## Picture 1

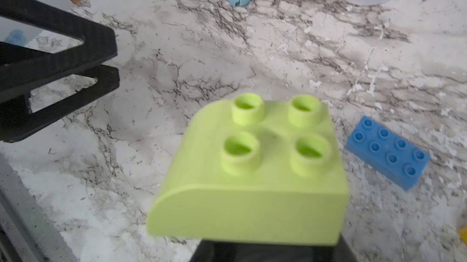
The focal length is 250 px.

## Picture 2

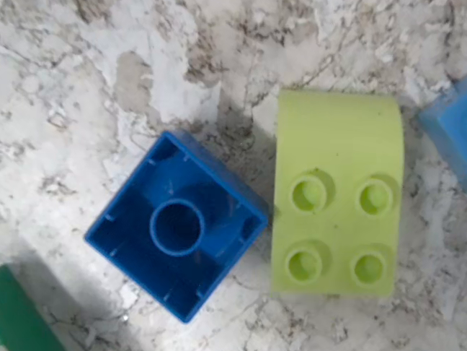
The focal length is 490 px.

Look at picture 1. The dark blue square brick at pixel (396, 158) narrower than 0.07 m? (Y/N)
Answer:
Y
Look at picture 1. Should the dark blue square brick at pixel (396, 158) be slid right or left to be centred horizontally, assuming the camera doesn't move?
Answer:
left
